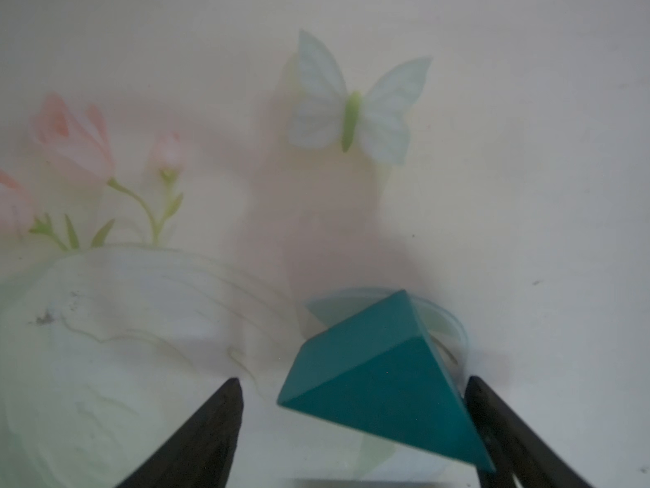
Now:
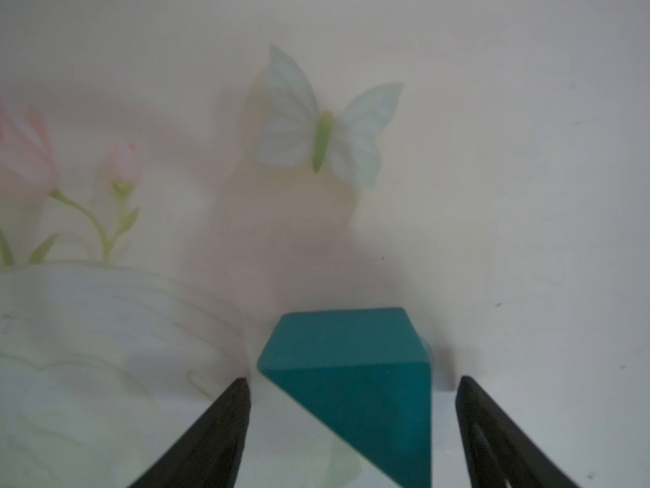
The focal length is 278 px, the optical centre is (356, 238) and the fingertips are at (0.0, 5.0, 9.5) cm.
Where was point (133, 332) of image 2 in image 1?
[180, 309]
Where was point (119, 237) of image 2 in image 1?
[167, 221]
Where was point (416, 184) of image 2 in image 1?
[444, 159]
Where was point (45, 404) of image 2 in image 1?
[106, 375]
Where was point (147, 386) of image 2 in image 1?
[192, 361]
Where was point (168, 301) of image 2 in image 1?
[211, 281]
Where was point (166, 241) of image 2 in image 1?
[207, 224]
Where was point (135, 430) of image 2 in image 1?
[183, 402]
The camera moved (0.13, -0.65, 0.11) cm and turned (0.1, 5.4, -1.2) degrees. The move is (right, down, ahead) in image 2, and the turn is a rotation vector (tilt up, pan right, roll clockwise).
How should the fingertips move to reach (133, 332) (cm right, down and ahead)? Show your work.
Same point in image 1: (180, 309)
Lens distortion: small, but non-square pixels can throw off triangulation
Depth ≈ 9.4 cm
Right of the camera ≈ -7.5 cm
Down from the camera ≈ 3.0 cm
Offset = (right, down, depth) − fingertips = (-7.5, 3.0, 9.4) − (0.0, 5.0, 9.5) = (-7.5, -2.0, -0.1) cm
Between the fingers? no
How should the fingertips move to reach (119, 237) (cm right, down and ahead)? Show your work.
Same point in image 1: (167, 221)
Lens distortion: small
With the camera's turn undone = (167, 221) rotated by (-0.1, -5.4, 1.2) degrees = (126, 216)
Parallax in y = 216 − 237 = -21 px
Pixels from centre = 216 − 238 = -22 px
Depth = (focal length × move down − pixels from centre × move ahead) ÷ parallax = (278 × (-0.65) − (-22) × 0.11) ÷ (-21) = (-180.7 − (-2.42)) ÷ (-21) = -178.28 ÷ (-21) = 8.5 cm
Right of the camera = (x − centre x) × depth ÷ focal length = (119 − 356) × 8.5 ÷ 278 = -7.2 cm
Down from the camera = (y − centre y) × depth ÷ focal length = (237 − 238) × 8.5 ÷ 278 = 0.0 cm
Offset = (right, down, depth) − fingertips = (-7.2, 0.0, 8.5) − (0.0, 5.0, 9.5) = (-7.2, -5.0, -1.0) cm
Between the fingers? no
